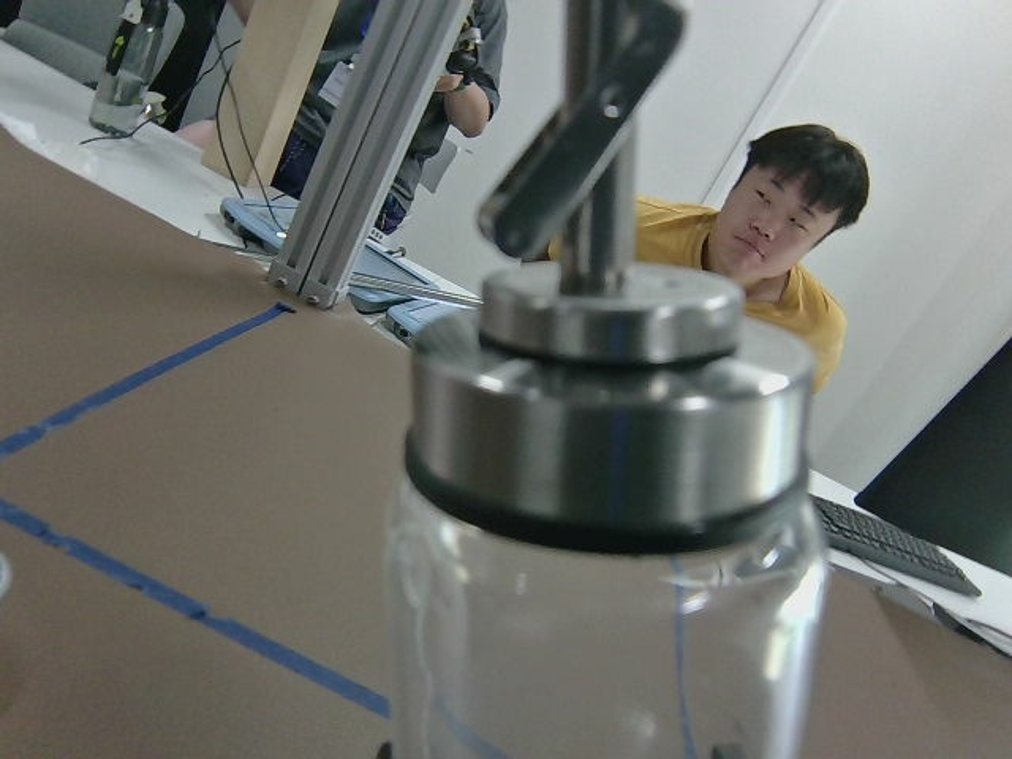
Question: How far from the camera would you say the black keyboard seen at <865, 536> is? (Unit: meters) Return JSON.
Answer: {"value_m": 1.105}

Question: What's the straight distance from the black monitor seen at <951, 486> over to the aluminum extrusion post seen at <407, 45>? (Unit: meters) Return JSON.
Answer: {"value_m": 0.700}

